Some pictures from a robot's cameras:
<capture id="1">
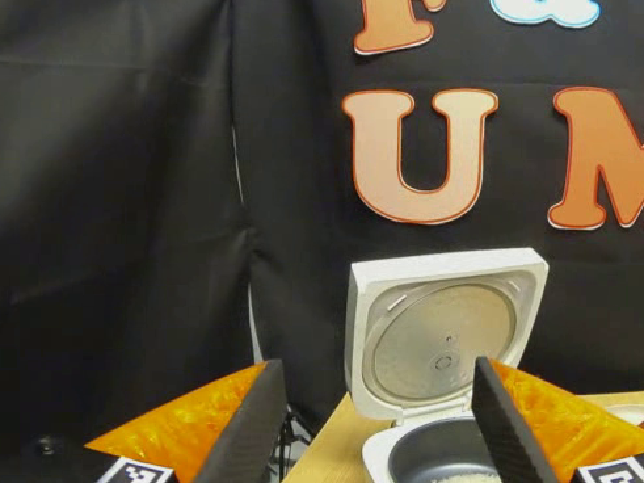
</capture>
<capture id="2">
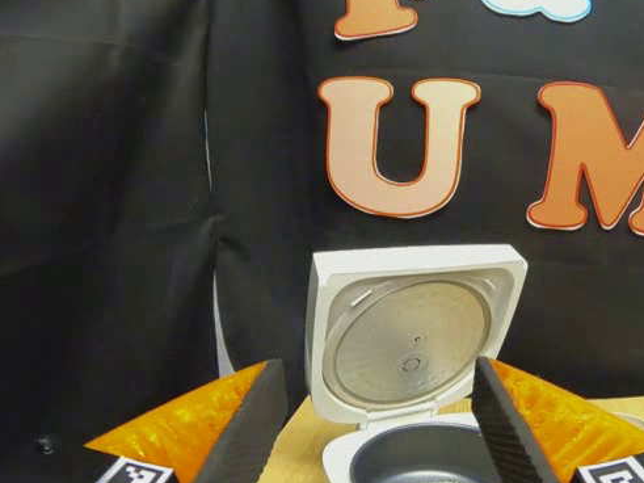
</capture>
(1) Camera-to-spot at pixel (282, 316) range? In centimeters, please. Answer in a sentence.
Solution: That's 103.4 centimeters.
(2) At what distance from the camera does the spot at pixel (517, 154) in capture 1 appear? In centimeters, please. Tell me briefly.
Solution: 73.9 centimeters, roughly.
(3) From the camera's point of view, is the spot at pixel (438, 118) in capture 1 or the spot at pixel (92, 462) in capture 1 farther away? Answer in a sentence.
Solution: The spot at pixel (438, 118) in capture 1 is more distant.
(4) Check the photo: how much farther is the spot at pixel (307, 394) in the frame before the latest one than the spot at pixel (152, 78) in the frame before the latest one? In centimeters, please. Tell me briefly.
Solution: Close to 38.6 centimeters.
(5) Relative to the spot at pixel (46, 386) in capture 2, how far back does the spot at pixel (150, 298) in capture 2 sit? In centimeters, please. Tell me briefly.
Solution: 24.7 centimeters behind.
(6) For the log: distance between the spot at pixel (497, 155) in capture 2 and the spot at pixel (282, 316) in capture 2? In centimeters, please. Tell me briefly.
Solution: 66.2 centimeters
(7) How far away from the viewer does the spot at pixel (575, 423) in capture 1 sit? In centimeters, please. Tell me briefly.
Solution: Depth: 9.3 centimeters.
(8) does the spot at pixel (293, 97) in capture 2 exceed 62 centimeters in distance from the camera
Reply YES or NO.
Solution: YES.
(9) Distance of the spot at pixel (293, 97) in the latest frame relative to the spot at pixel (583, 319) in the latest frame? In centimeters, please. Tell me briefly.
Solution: Roughly 82.9 centimeters.
